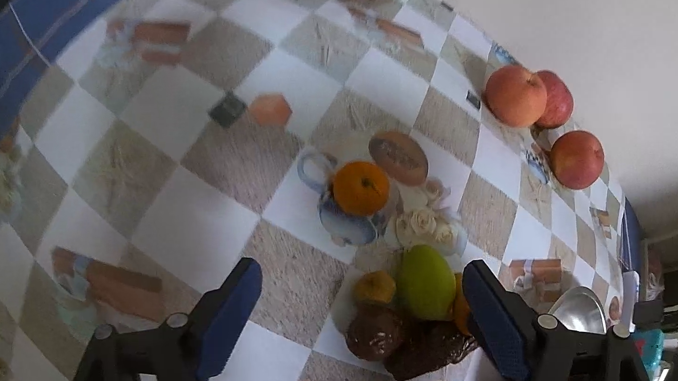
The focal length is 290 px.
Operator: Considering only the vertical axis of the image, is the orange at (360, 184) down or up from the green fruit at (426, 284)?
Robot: Up.
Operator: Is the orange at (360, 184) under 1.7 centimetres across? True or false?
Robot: False.
